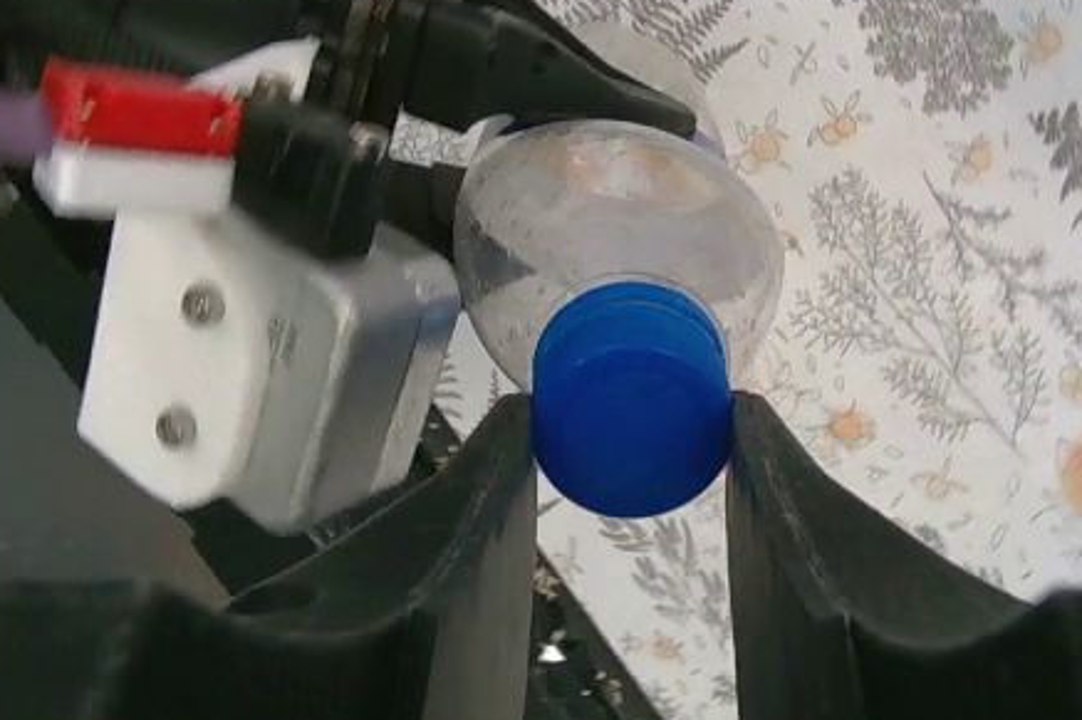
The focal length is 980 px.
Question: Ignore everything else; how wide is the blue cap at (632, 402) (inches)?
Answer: 1.1 in

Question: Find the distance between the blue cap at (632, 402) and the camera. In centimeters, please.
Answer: 13.6 cm

